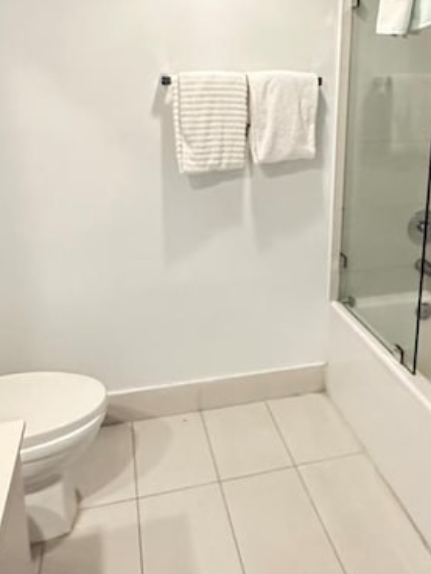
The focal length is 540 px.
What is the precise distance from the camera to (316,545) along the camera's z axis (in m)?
1.79

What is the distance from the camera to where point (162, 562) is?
1.79 m

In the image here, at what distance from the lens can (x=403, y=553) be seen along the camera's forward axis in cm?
174

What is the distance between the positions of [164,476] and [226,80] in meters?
1.43

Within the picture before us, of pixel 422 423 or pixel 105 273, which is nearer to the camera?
pixel 422 423

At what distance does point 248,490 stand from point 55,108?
1.47 m

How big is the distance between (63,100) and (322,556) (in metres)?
1.67

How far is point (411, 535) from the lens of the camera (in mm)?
1796

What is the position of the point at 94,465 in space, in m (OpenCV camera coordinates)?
(-0.42, 0.62, 2.17)

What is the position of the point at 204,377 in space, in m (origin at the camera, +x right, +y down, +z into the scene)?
(-0.03, 0.35, 2.38)

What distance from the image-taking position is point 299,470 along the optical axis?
2084mm

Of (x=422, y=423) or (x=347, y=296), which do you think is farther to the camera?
(x=347, y=296)

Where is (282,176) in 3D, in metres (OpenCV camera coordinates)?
(0.27, -0.45, 2.08)

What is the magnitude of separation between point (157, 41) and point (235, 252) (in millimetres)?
865

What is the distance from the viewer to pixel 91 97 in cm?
183

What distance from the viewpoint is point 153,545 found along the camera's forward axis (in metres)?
1.85

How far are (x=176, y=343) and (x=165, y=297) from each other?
209mm

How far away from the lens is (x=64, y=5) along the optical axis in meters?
1.69

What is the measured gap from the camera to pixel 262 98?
1.86m

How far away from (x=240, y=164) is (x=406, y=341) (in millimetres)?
861
